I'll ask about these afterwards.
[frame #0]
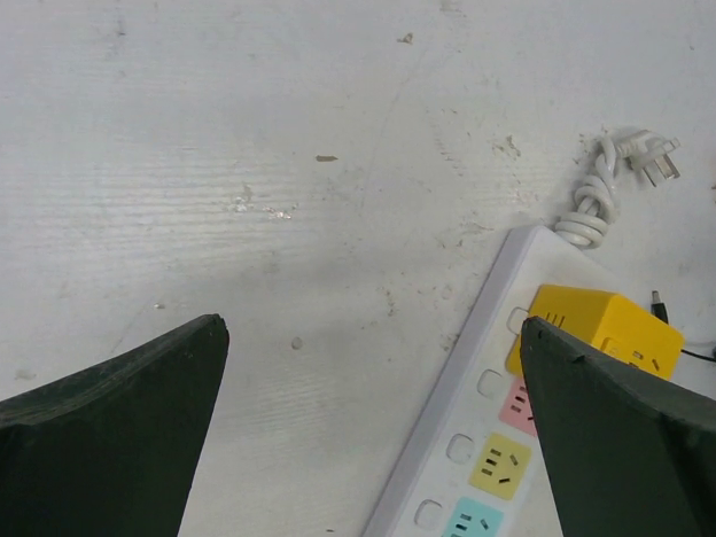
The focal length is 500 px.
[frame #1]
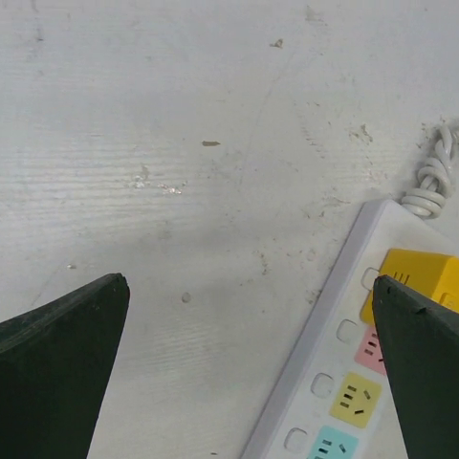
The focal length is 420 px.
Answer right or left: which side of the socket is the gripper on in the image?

Left

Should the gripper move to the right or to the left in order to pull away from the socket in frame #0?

Left

